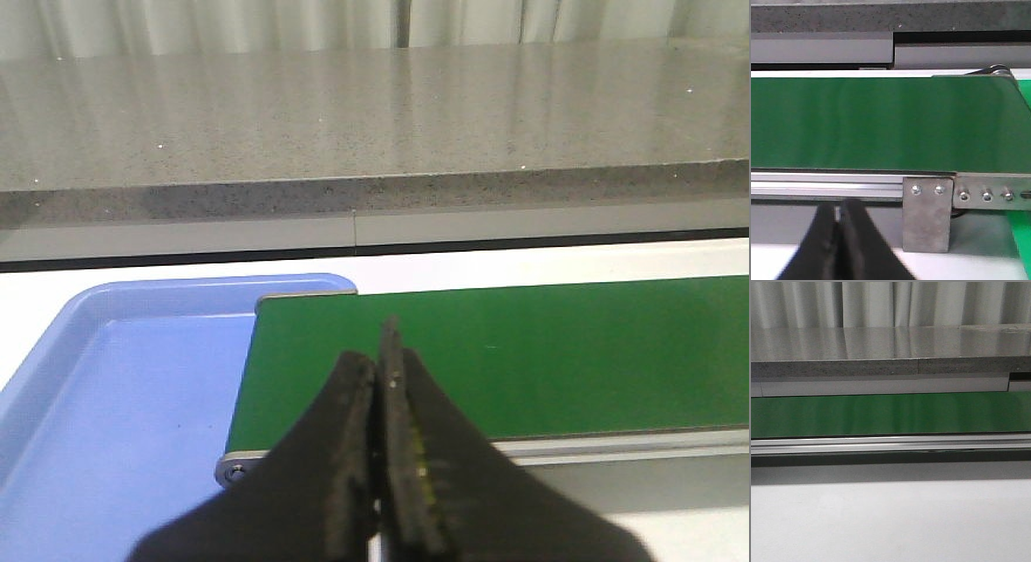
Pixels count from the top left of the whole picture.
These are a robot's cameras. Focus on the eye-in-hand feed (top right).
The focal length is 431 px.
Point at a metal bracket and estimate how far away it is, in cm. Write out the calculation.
Position in the image: (926, 215)
Edge pixels: (902, 214), (950, 216)
Apparent size = √((950 − 902)² + (216 − 214)²) = 48 px
Actual size ≈ 3.3 cm
Depth = focal length × actual size ÷ apparent size = 431 × 3.3 ÷ 48 = 29.6 cm
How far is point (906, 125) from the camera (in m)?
0.347
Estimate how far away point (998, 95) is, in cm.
38.4
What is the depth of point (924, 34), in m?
0.599
